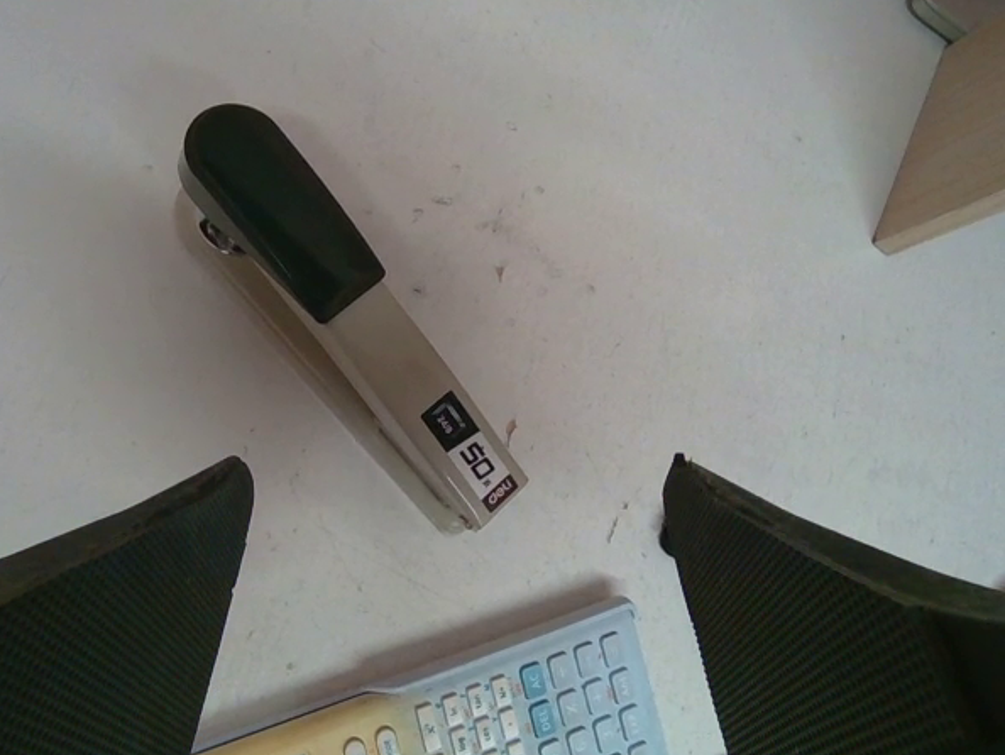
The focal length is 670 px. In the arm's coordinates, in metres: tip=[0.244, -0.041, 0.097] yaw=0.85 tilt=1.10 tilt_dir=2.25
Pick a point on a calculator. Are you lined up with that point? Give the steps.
Calculator: at (540, 715)
Spot straight below the gripper: (374, 492)
Error right in the image ~ 0.055 m
Error up in the image ~ -0.074 m
Image right, in the arm's axes = (cos(yaw), sin(yaw)) = (cos(0.85), sin(0.85)) = (0.660, 0.751)
Image up, in the arm's axes = (-sin(yaw), cos(yaw)) = (-0.751, 0.660)
Move = error right * image right + error up * image up = 0.055 * (0.660, 0.751) + (-0.074) * (-0.751, 0.660) = (0.092, -0.008) m
New position = tip + move = (0.244, -0.041) + (0.092, -0.008) = (0.336, -0.049) m
Distance to move = sqrt(0.092**2 + (-0.008)**2) = 0.092 m
Lined up (within 0.02 m)? 0.092 >= 0.02, so no
